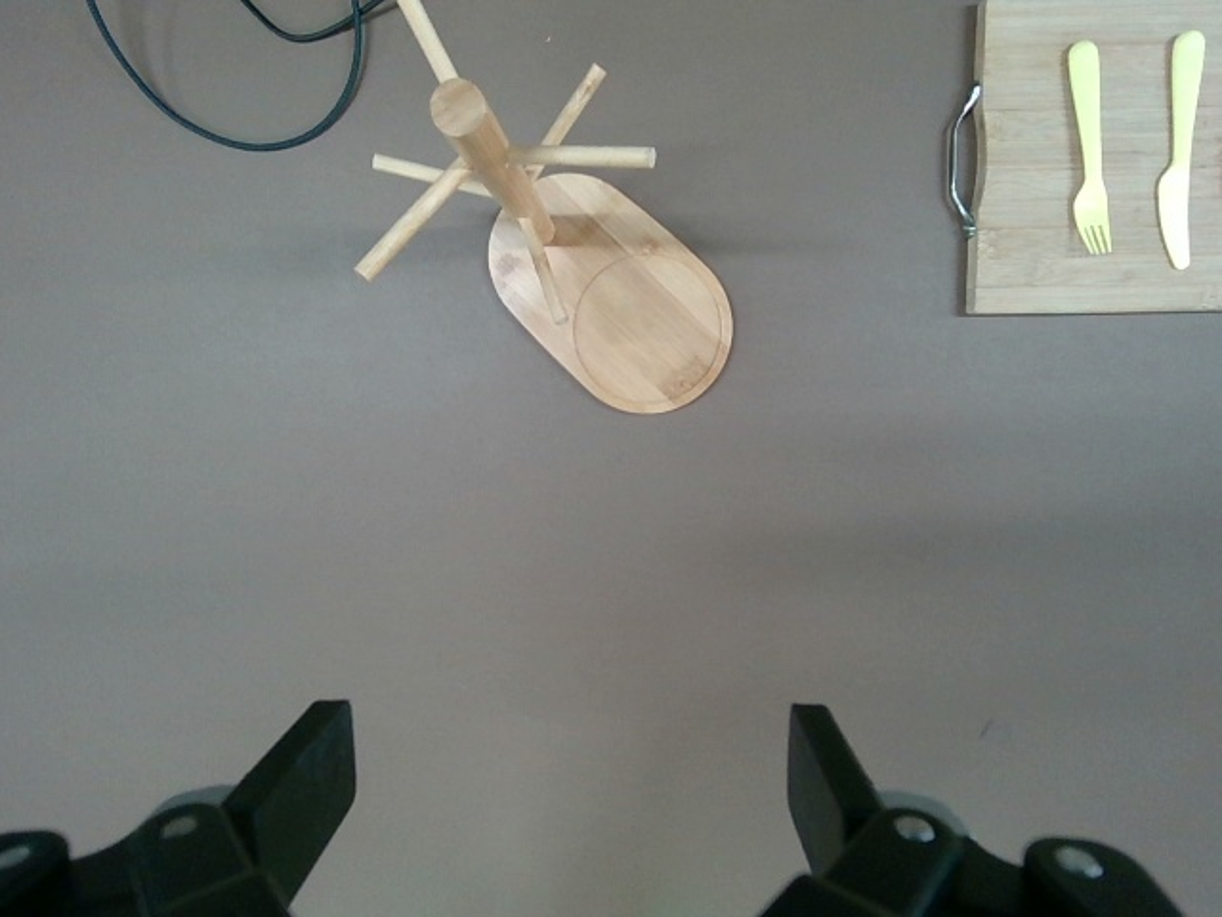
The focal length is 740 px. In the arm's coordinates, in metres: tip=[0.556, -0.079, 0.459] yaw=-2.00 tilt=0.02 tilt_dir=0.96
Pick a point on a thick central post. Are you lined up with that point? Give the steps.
Thick central post: at (461, 109)
Where the gripper would land: (616, 494)
Offset right in the image ≈ -0.057 m
Offset up in the image ≈ 0.203 m
Image right, in the arm's axes = (cos(yaw), sin(yaw)) = (cos(-2.00), sin(-2.00)) = (-0.416, -0.909)
Image up, in the arm's axes = (-sin(yaw), cos(yaw)) = (0.909, -0.416)
Move = offset right × image right + offset up × image up = -0.057 × (-0.416, -0.909) + 0.203 × (0.909, -0.416) = (0.208, -0.033) m
Goal = tip + move = (0.556, -0.079) + (0.208, -0.033) = (0.764, -0.112) m
Distance to move = √(0.208² + (-0.033)²) = 0.211 m
Lined up (within 0.02 m)? 0.211 ≥ 0.02, so no
